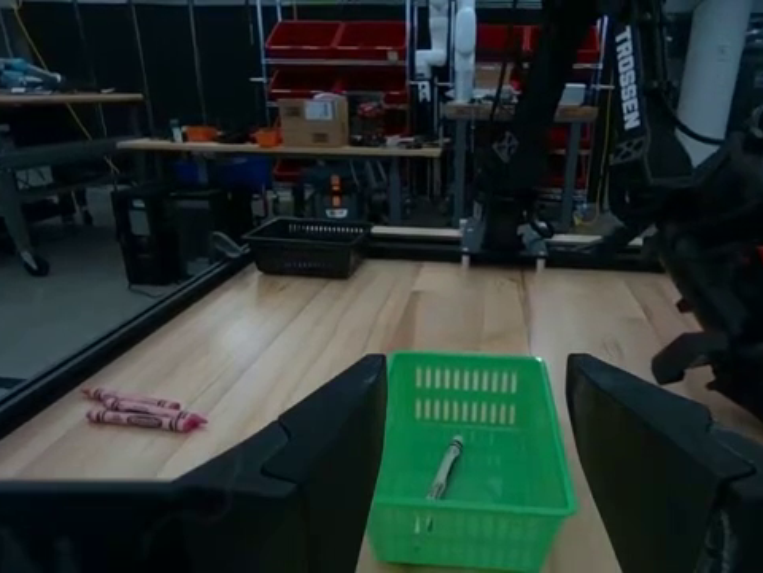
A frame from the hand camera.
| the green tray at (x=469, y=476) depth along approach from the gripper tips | 18.4 centimeters. |
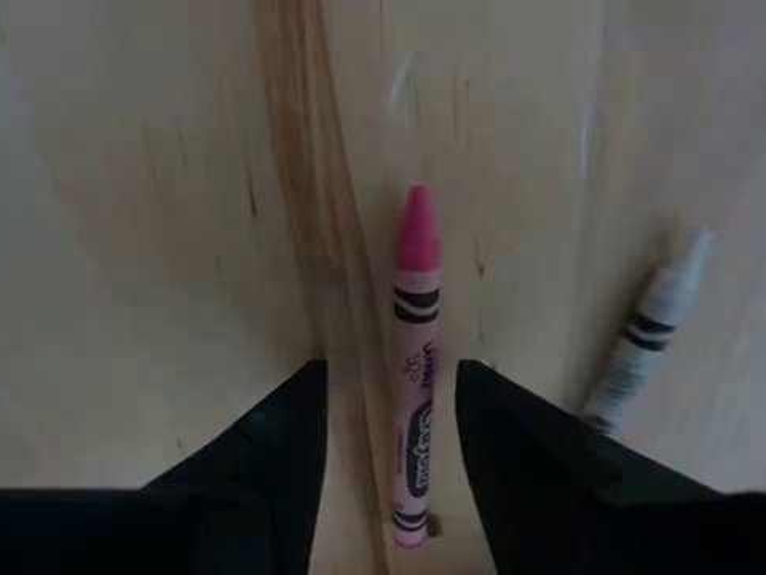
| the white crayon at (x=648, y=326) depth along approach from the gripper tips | 0.6 centimeters. |
